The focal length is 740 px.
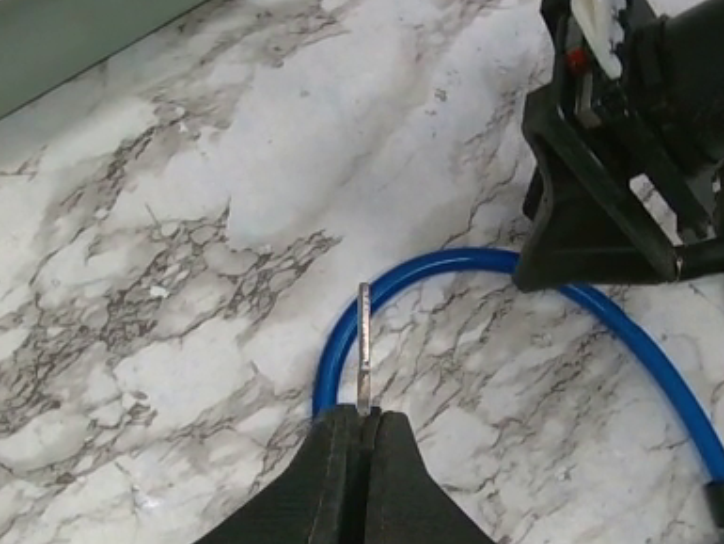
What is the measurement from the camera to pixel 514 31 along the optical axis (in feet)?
1.430

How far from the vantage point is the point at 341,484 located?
0.099 meters

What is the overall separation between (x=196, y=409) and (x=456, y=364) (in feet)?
0.420

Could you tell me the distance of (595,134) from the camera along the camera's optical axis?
0.880ft

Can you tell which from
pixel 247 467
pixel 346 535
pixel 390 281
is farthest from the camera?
pixel 390 281

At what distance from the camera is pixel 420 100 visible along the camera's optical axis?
411mm

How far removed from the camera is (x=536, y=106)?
268mm

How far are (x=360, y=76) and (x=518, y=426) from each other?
0.671 ft

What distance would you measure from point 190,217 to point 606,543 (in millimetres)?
262

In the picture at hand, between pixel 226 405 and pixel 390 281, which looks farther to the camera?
pixel 390 281

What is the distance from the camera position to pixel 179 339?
0.350 m

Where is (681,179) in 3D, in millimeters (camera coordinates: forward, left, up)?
(275, -121, 35)

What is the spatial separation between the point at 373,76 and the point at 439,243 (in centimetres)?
10.0

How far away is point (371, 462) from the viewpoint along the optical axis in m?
0.110

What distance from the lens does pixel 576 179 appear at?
0.291 m

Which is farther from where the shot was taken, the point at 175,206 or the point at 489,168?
the point at 489,168

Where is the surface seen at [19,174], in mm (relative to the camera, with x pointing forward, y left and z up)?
(363, 162, 46)

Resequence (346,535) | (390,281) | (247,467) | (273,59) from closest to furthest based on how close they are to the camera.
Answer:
(346,535) → (247,467) → (390,281) → (273,59)

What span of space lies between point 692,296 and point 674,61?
0.179 m

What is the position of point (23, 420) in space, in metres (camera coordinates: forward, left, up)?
(0.328, 0.150, -0.066)

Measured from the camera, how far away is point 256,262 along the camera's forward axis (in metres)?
0.368

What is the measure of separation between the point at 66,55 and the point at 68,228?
0.080 m

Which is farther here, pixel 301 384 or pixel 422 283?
pixel 422 283
